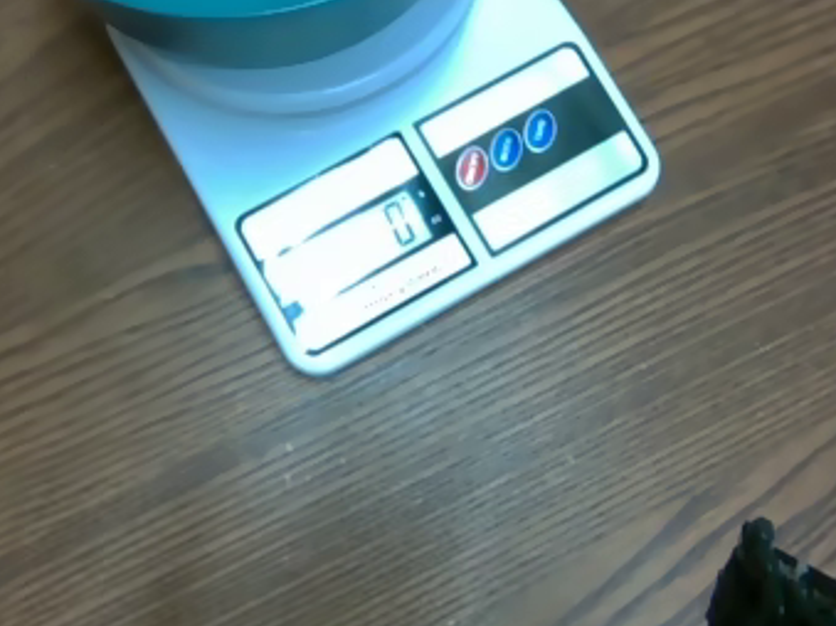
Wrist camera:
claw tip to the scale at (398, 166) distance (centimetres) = 20.5
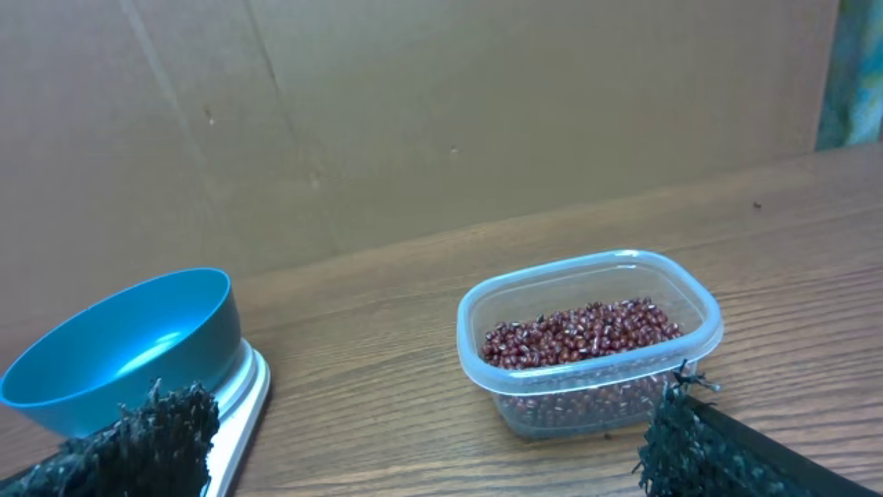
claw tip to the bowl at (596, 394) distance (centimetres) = 19.7
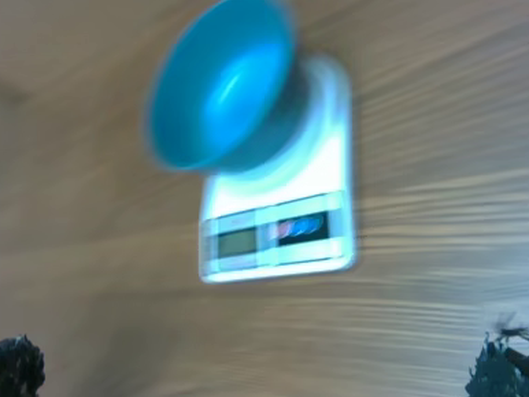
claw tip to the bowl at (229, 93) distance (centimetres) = 39.2
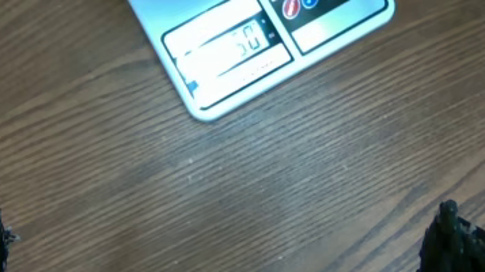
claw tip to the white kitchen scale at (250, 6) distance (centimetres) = 20.6
